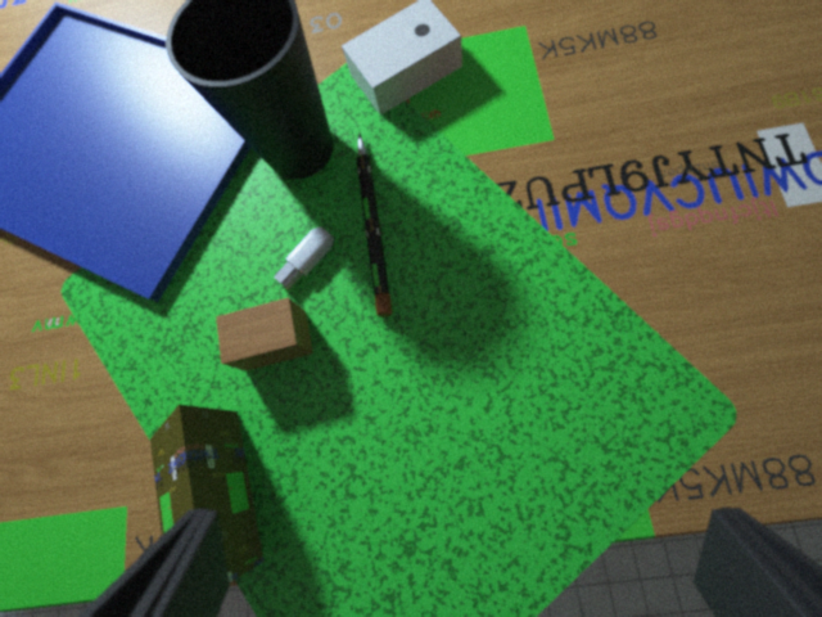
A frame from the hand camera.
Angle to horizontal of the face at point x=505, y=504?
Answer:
0 degrees
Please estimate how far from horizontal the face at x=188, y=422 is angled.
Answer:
88 degrees
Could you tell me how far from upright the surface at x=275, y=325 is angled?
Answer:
90 degrees
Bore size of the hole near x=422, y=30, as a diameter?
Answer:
0.012 m
